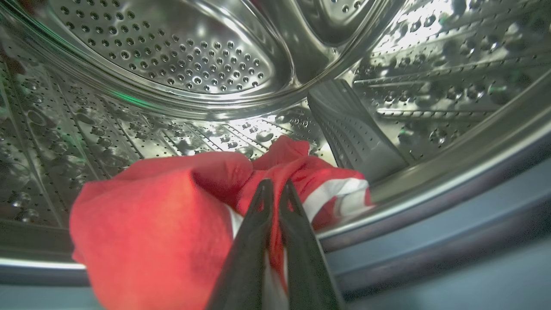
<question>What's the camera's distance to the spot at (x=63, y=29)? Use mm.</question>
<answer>240 millimetres</answer>
